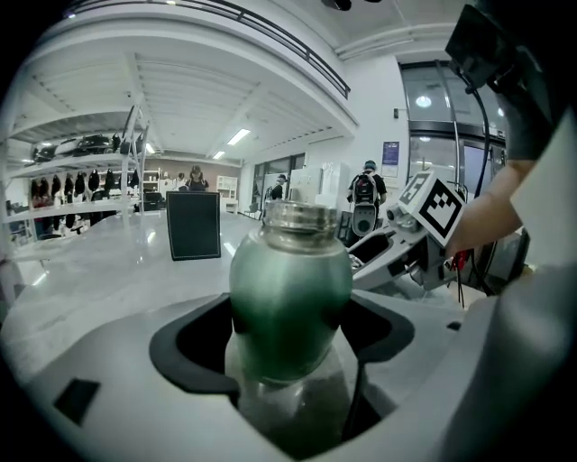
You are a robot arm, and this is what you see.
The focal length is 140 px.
distance camera to the spot at pixel column 309, row 123	2.65m
distance camera to the spot at pixel column 217, row 133	3.28m
distance camera to the spot at pixel column 178, row 135	3.03m
